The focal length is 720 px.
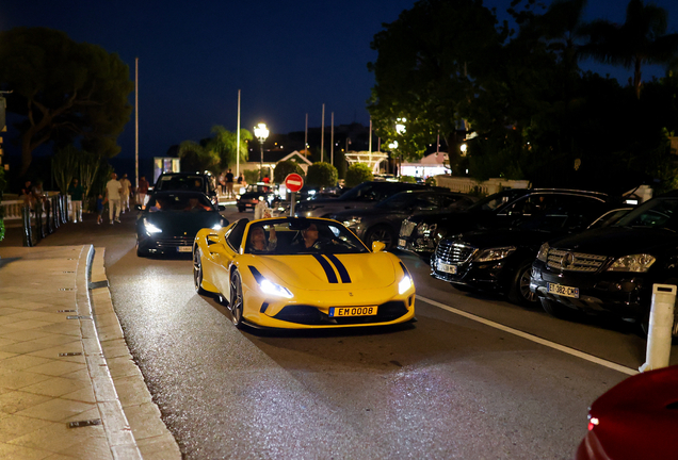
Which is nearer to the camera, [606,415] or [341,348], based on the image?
[606,415]

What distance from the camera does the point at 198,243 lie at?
11078mm

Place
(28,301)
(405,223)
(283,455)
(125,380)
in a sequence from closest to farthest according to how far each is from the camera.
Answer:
(283,455) < (125,380) < (28,301) < (405,223)

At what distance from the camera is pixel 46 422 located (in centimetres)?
504

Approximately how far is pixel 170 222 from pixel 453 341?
908cm

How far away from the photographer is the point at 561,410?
18.0ft

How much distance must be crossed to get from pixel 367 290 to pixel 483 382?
6.36 ft

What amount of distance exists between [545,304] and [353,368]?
3.83 metres

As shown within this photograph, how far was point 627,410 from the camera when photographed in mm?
2846

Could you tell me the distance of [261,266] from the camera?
8.16 meters

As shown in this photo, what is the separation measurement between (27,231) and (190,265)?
541 centimetres

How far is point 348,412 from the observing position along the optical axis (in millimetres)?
5391

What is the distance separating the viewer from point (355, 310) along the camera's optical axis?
7645 mm

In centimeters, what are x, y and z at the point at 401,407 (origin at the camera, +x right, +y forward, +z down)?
(48, 553, 136)

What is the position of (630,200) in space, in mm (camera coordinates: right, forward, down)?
(5832, 14461, -586)

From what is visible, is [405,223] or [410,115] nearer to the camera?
[405,223]

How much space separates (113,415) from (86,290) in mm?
6130

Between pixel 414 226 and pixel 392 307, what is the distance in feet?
21.8

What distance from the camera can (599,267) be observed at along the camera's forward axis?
823 cm

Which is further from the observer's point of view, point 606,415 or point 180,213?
point 180,213

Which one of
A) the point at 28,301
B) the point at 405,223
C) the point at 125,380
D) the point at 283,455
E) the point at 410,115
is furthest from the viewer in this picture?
the point at 410,115

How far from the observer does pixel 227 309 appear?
9664 mm

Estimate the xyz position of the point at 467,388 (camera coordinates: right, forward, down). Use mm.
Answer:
(1073, 6039, 1322)
